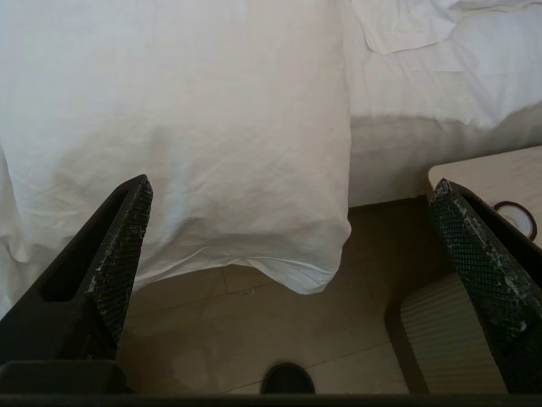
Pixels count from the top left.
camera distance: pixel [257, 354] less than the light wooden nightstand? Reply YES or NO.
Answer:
NO
